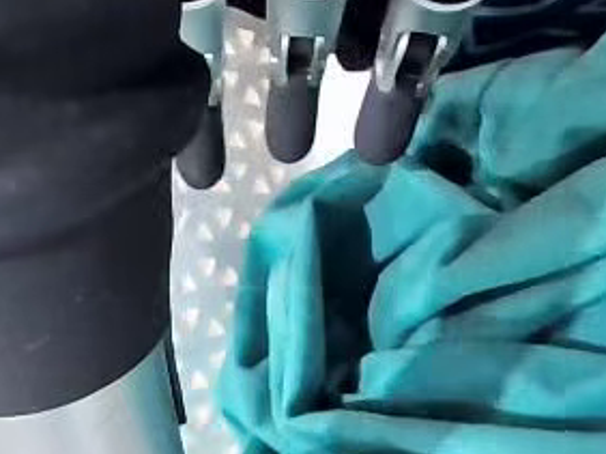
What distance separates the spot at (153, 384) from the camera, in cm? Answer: 6.8 centimeters
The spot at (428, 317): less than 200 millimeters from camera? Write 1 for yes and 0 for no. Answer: 1
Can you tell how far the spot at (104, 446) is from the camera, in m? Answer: 0.067 meters
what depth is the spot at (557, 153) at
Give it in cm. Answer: 16.2 centimeters
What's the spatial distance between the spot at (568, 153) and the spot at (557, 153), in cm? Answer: 0.2 centimeters
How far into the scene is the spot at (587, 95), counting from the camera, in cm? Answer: 15.9 centimeters
